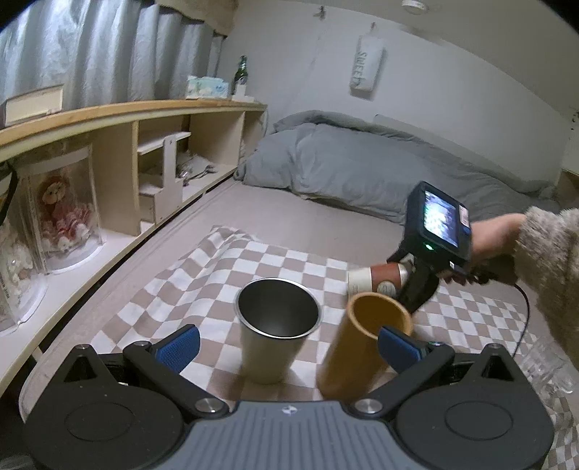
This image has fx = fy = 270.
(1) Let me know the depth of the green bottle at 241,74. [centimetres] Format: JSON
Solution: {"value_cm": 110.1}
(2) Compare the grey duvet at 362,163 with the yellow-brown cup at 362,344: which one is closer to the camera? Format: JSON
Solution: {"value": "yellow-brown cup"}
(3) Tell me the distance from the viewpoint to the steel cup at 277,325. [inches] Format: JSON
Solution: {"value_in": 11.7}
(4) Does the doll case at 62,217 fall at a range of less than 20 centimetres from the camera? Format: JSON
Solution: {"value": false}
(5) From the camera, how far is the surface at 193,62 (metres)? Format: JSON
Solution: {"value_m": 0.894}
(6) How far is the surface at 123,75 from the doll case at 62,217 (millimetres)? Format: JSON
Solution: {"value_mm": 550}
